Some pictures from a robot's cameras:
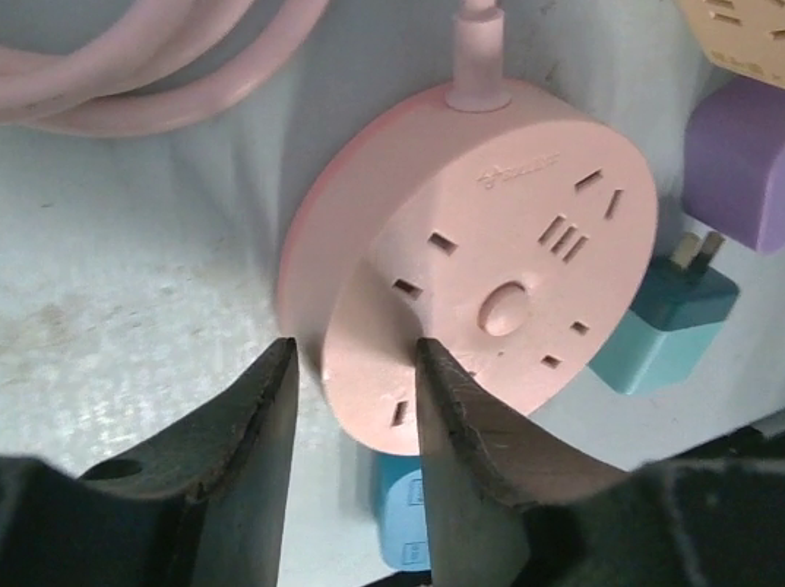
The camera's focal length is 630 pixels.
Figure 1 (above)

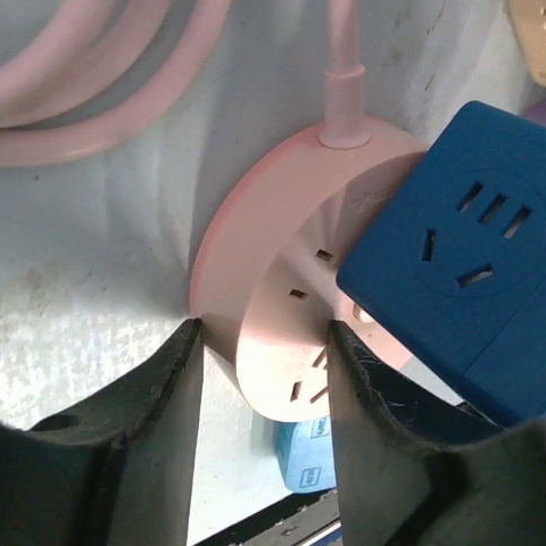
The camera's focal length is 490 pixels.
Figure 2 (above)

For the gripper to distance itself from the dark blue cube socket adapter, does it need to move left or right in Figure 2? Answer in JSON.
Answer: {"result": "left"}
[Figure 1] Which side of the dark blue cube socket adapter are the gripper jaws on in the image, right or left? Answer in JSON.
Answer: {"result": "left"}
